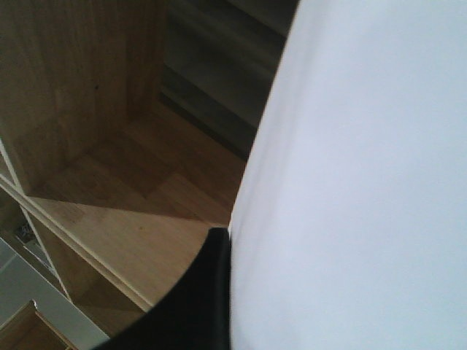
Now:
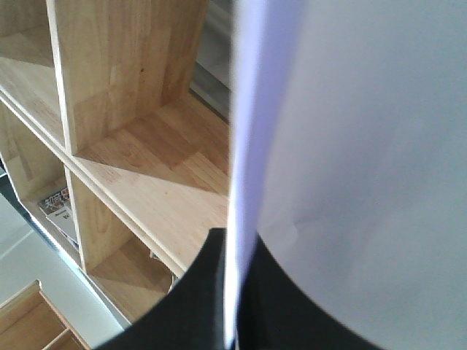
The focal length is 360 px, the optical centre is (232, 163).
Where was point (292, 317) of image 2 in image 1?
on the gripper
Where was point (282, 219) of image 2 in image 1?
hidden
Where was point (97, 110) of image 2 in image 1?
[47, 141]
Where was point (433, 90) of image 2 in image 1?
out of view
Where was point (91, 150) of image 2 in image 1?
[48, 186]
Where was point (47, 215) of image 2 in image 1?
[25, 244]
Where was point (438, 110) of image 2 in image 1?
out of view
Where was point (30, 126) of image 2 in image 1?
out of view
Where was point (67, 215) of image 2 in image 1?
hidden
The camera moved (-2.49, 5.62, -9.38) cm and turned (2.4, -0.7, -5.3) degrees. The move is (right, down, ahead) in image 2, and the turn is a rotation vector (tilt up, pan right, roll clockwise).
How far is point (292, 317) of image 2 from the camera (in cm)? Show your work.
In image 1: it moves with the camera, so can't triangulate
Depth ≈ 7.0 cm
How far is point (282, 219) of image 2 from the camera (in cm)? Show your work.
In image 1: hidden, so can't triangulate
Depth ≈ 29.7 cm
